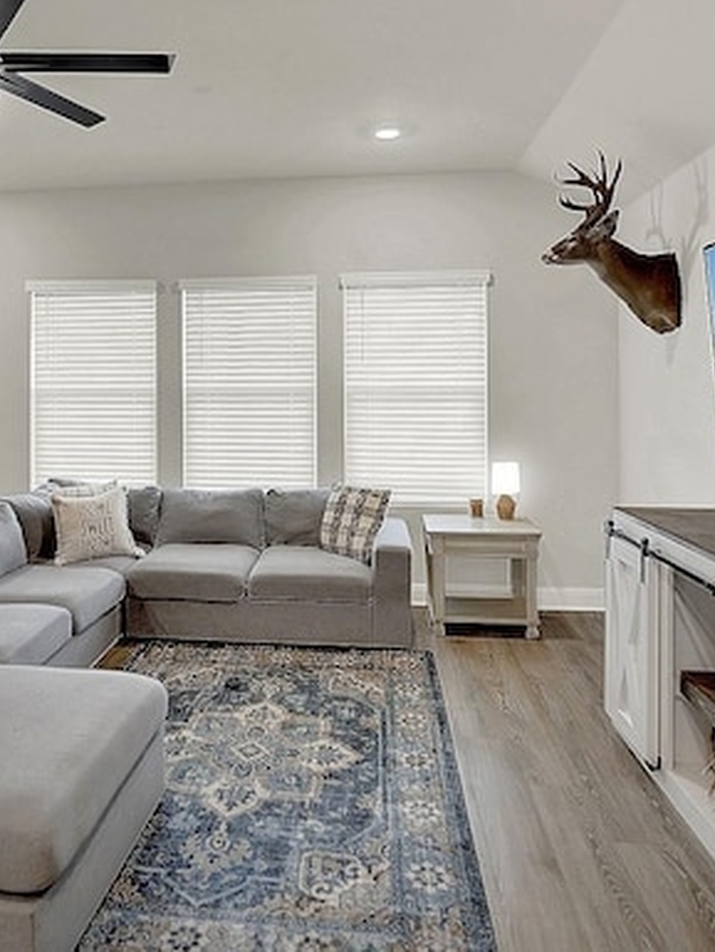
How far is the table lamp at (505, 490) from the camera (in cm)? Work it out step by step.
Opposite edges: (505, 461), (505, 520)
Actual size ~ 36.7 cm
Size in pixels = 520 - 461 = 59 px
Focal length ~ 750 px
Depth = focal length * actual size / size in pixels = 750 * 36.7 / 59 = 466.5 cm
